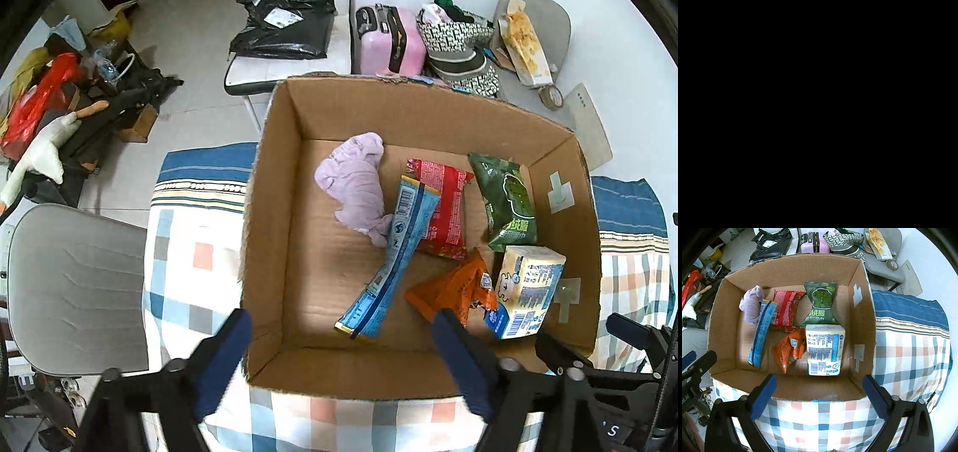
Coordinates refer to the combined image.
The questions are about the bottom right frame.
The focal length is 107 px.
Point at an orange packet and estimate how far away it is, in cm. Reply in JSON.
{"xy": [789, 350], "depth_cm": 19.8}
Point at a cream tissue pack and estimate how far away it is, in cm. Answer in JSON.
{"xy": [824, 348], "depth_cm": 16.9}
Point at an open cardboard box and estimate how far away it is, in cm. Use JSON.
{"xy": [864, 324], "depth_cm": 16.7}
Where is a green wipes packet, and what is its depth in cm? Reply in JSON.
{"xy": [821, 303], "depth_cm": 18.9}
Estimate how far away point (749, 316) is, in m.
0.20
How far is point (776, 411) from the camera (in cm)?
23.4
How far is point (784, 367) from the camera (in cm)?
20.0
